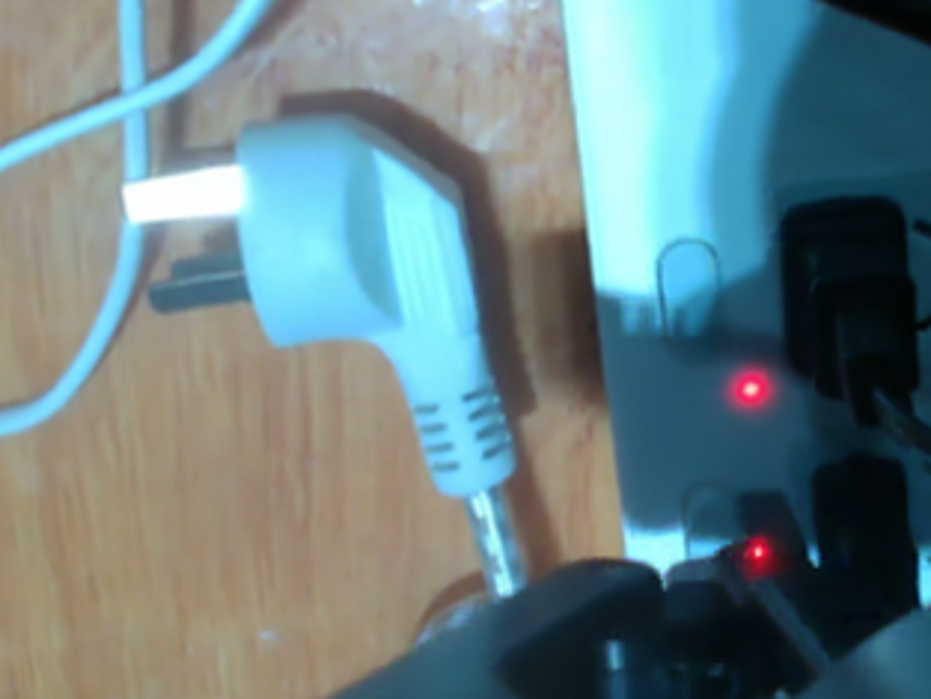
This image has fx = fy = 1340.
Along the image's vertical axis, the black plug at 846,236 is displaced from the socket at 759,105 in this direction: down.
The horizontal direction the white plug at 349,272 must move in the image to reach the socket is right.
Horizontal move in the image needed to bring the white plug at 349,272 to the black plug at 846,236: right.
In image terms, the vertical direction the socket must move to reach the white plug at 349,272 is down.
